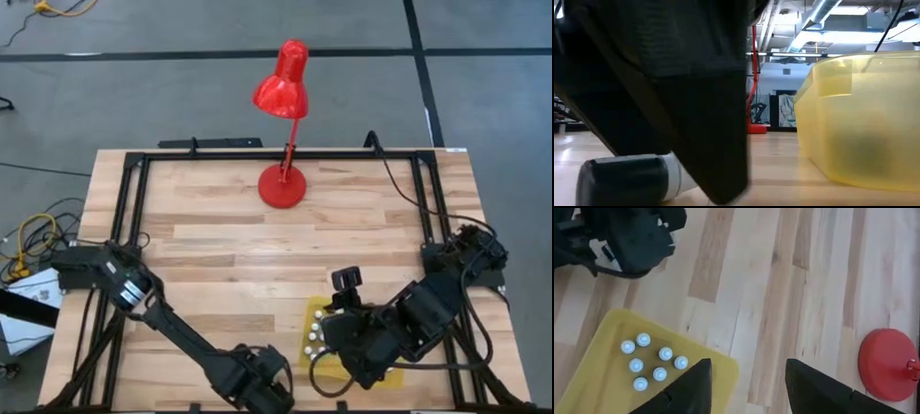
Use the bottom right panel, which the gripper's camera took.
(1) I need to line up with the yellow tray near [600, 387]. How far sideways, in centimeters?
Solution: left by 18.1 centimeters
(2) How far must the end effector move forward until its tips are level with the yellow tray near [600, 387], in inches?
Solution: 7.6 inches
